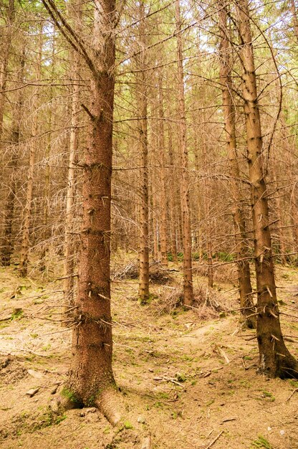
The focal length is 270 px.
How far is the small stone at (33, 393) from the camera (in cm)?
345.7
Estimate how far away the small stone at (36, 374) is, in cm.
396.8
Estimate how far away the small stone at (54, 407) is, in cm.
307.2
